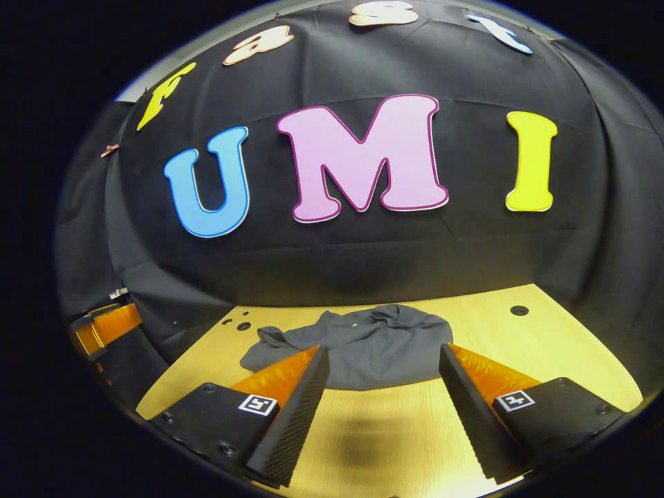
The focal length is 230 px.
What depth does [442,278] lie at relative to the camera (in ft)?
1.777

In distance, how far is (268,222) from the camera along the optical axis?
0.534m

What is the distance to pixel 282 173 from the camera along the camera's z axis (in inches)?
18.34

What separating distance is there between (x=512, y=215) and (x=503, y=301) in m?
0.282

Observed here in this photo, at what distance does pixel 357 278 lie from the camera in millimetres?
588

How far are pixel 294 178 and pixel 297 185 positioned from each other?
19mm

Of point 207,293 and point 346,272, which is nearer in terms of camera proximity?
point 346,272

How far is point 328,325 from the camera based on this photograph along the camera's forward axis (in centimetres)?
56.3

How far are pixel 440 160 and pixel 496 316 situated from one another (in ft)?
1.494

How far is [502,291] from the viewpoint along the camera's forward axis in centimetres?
51.5

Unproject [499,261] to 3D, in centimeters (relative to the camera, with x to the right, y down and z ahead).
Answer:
(45.0, 3.6, 47.5)

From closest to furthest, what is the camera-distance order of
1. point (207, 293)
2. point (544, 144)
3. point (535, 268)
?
point (544, 144) → point (535, 268) → point (207, 293)

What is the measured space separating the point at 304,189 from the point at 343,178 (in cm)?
8.9

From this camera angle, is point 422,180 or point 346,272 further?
point 346,272

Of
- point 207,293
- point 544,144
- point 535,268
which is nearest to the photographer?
point 544,144

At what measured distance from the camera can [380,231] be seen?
0.495 m

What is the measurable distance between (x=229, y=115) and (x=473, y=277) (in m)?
0.814

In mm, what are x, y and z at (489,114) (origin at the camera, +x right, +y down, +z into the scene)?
(313, -341, 301)

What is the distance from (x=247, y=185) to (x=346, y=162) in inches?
9.63

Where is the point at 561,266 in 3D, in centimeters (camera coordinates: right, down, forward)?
(69.3, 5.8, 40.3)

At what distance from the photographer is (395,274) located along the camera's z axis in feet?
1.835

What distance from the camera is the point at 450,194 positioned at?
41.6cm

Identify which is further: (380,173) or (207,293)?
(207,293)
